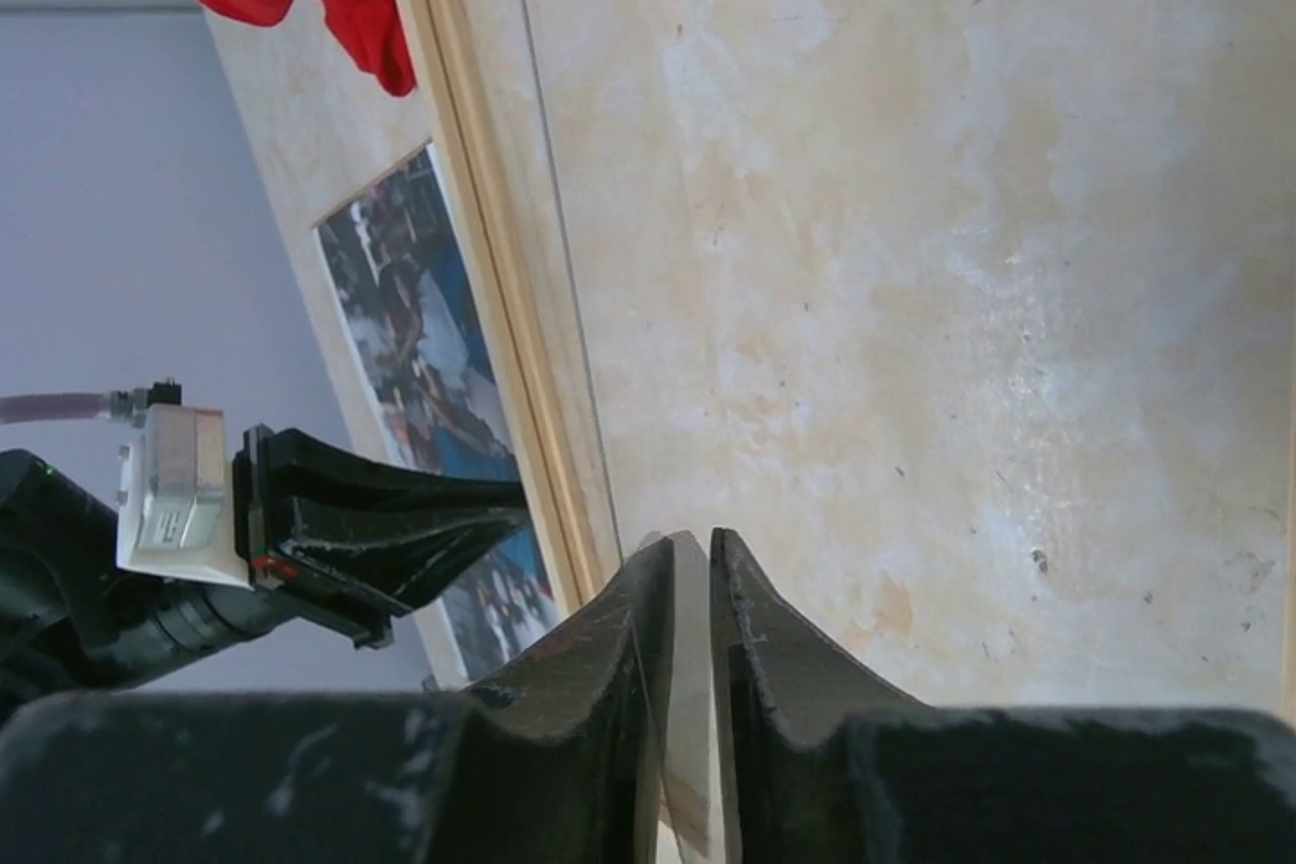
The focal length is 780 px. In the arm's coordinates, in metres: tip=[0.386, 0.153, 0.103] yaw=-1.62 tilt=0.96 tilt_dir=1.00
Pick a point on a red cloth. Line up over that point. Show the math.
Red cloth: pixel (384, 62)
Where the gripper would land: (958, 428)
Gap right in the image ≈ -0.316 m
Gap up in the image ≈ 0.084 m
Image right, in the arm's axes = (cos(yaw), sin(yaw)) = (cos(-1.62), sin(-1.62)) = (-0.049, -0.999)
Image up, in the arm's axes = (-sin(yaw), cos(yaw)) = (0.999, -0.049)
Move = gap right × image right + gap up × image up = -0.316 × (-0.049, -0.999) + 0.084 × (0.999, -0.049) = (0.099, 0.312) m
New position = tip + move = (0.386, 0.153) + (0.099, 0.312) = (0.485, 0.465) m
Length of the move = √(0.099² + 0.312²) = 0.327 m
Lined up to begin with (within 0.02 m)? 0.327 ≥ 0.02, so no
